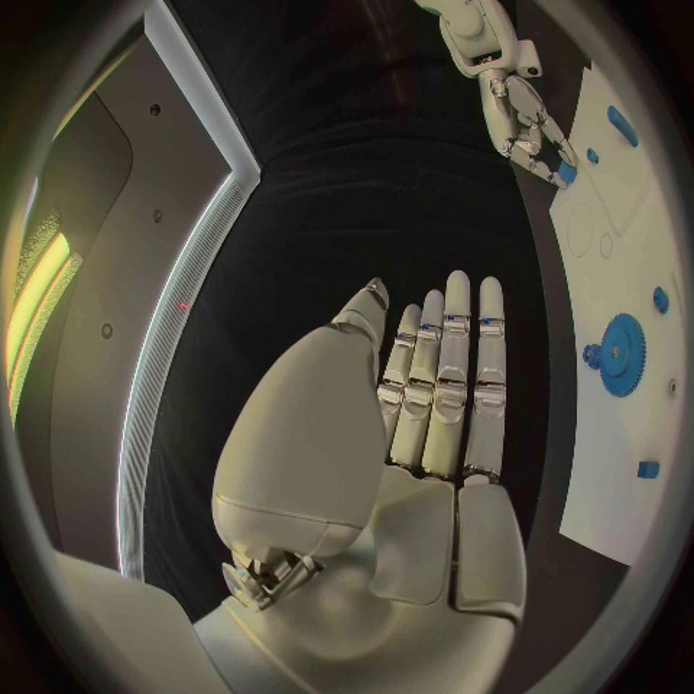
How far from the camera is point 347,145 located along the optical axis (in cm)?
101.4

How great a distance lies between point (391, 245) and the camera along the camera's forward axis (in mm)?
746

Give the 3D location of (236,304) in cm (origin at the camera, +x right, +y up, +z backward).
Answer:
(-59.6, 18.4, -93.8)

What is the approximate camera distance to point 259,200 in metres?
1.184

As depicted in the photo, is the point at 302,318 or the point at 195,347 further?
the point at 195,347

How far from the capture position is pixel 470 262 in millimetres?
630

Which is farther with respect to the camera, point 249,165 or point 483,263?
point 249,165

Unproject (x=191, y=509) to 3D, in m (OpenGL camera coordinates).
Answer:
(-0.808, -0.661, -0.689)

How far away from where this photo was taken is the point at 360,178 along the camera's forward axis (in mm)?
918

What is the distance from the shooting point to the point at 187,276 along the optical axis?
1.033m

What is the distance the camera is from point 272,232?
101.3cm

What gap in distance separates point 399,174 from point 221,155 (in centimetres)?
126.5

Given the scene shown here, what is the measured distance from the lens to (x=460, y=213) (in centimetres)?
69.0

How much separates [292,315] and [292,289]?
0.350ft

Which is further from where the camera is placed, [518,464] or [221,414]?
[221,414]

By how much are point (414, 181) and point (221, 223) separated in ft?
4.167

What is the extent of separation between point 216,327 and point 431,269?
1.079m
